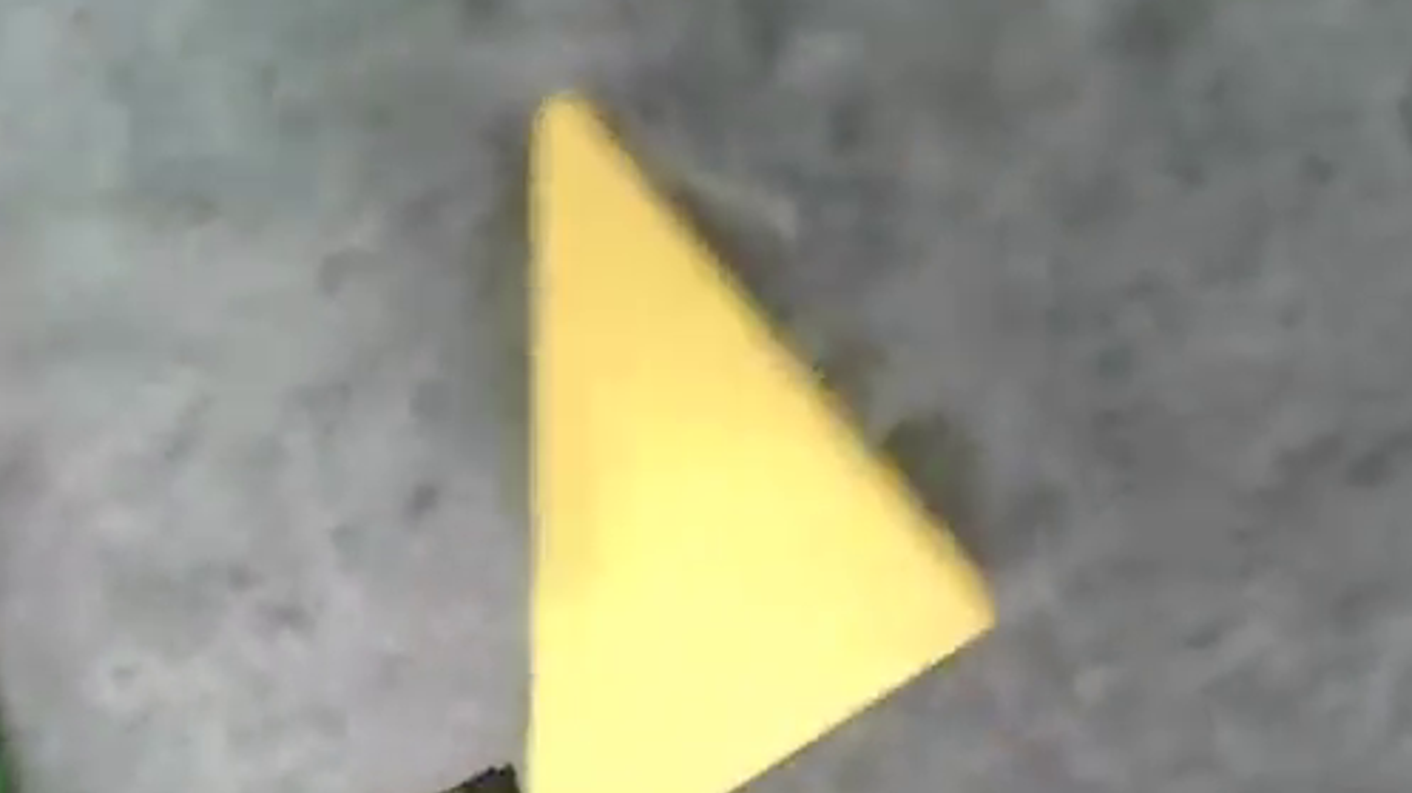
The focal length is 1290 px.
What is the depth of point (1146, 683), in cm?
14.9
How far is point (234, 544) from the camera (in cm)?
15.4
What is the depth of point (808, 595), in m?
0.141
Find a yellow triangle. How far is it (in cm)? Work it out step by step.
Location: (745, 578)
Endpoints: (535, 502), (918, 506)
Size in the image = sqrt((918 - 535)^2 + (506 - 502)^2) = 383 px
Physical size: about 4.1 cm
Distance = focal length * physical size / size in the image = 1290 * 4.1 / 383 = 13.8 cm
